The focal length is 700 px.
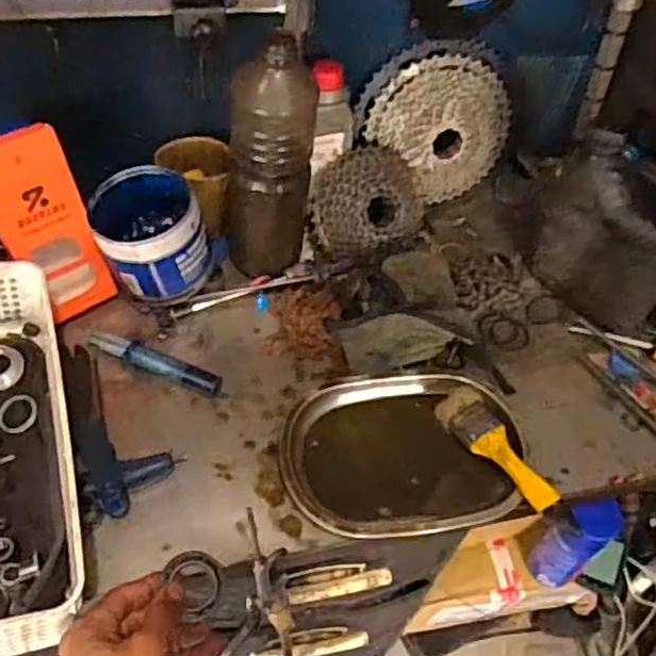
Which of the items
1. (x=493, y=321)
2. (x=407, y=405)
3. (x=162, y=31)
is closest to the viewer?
(x=162, y=31)

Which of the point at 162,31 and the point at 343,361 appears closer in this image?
the point at 162,31

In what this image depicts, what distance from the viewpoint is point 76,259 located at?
669mm

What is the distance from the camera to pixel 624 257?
66.5cm

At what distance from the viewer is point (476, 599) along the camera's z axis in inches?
40.32

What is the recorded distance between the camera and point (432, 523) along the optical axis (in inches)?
23.16

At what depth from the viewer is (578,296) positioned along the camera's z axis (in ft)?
2.354

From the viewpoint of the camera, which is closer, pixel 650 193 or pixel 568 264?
pixel 650 193

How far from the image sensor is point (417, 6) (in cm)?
69.1

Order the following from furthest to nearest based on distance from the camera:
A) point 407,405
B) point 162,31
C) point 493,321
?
point 493,321, point 407,405, point 162,31

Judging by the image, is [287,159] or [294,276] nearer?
[287,159]

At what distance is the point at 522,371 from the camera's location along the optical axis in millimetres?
699

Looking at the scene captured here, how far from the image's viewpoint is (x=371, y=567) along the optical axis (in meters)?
0.704

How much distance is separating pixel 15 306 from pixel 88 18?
0.878 feet

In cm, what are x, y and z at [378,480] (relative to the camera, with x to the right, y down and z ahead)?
(4.5, 13.7, 63.2)

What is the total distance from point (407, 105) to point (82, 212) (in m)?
0.342

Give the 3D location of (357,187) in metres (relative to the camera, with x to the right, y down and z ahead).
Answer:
(0.030, -0.144, 0.725)

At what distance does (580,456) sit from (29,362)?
52.0cm

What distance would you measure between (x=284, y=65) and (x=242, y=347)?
271mm

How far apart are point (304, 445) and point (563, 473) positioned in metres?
0.241

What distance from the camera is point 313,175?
72.9 cm

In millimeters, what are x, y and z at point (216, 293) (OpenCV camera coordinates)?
(-114, -35, 721)

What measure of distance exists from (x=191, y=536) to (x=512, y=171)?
54.3cm
